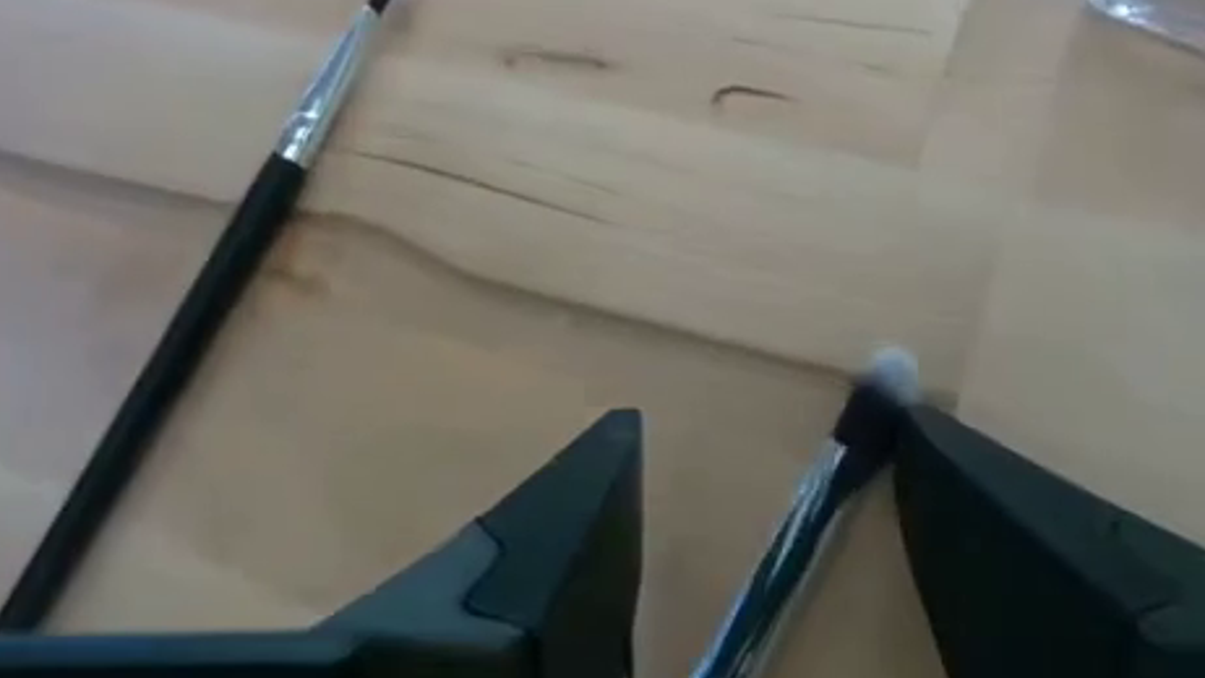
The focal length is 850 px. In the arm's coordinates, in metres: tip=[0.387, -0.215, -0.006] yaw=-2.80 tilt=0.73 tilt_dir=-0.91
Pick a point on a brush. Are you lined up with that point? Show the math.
Brush: pixel (786, 561)
Spot straight below the gripper: (792, 456)
Offset right in the image ≈ -0.002 m
Offset up in the image ≈ -0.013 m
Image right, in the arm's axes = (cos(yaw), sin(yaw)) = (cos(-2.80), sin(-2.80)) = (-0.942, -0.335)
Image up, in the arm's axes = (-sin(yaw), cos(yaw)) = (0.335, -0.942)
Move = offset right × image right + offset up × image up = -0.002 × (-0.942, -0.335) + (-0.013) × (0.335, -0.942) = (-0.002, 0.013) m
Goal = tip + move = (0.387, -0.215) + (-0.002, 0.013) = (0.385, -0.202) m
Length of the move = √((-0.002)² + 0.013²) = 0.013 m
Lined up (within 0.02 m)? 0.013 < 0.02, so yes
